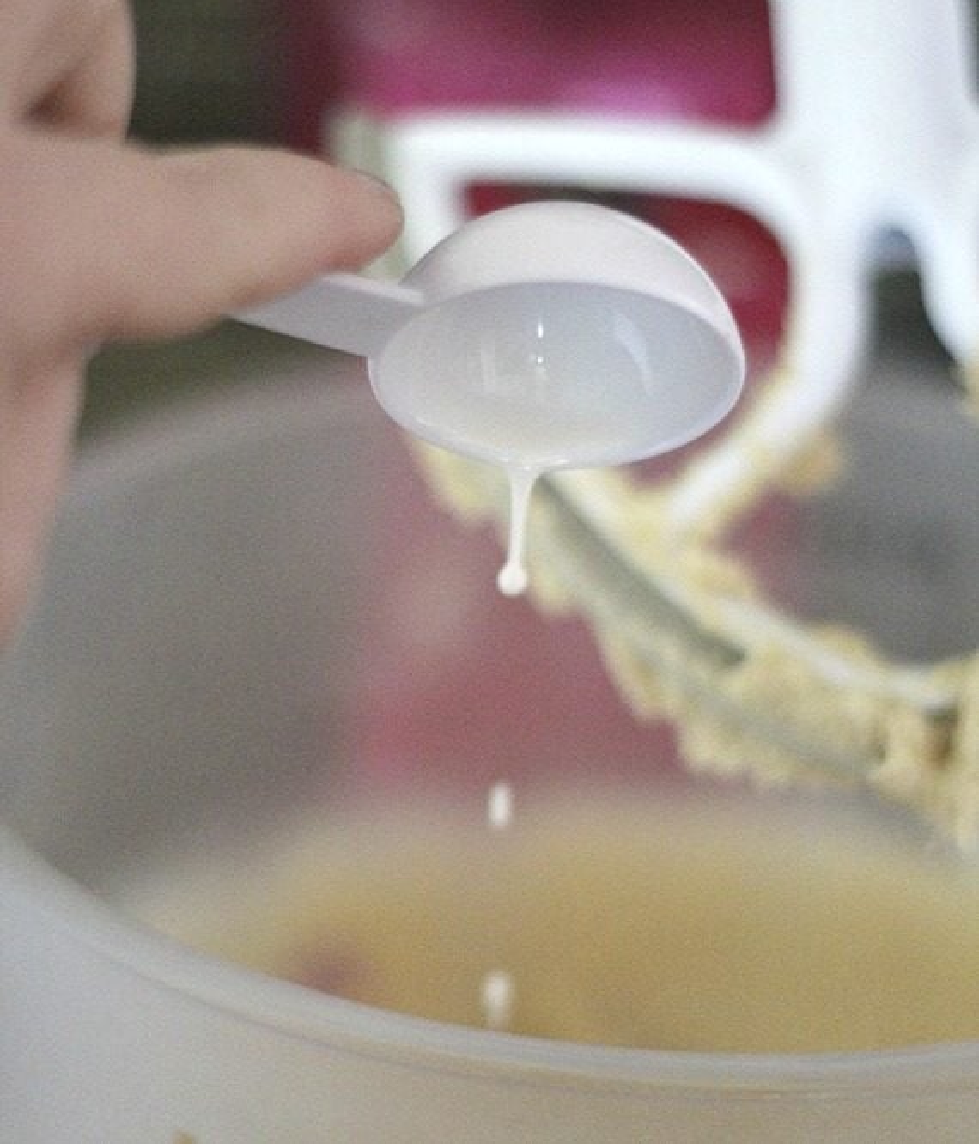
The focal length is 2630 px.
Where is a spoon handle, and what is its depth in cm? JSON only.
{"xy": [339, 313], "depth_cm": 26.1}
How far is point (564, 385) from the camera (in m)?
0.30
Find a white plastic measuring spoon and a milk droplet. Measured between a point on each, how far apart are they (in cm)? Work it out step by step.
White plastic measuring spoon: pixel (536, 344), depth ~ 29.2 cm
Milk droplet: pixel (517, 531), depth ~ 31.4 cm
Offset in the image plane ~ 2.1 cm
Depth offset = 31.4 - 29.2 = 2.2 cm
Total distance = sqrt(offset in the image plane**2 + depth offset**2) = sqrt(2.1**2 + 2.2**2) = 3.0 cm
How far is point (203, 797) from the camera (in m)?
0.40
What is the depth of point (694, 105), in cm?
41.8
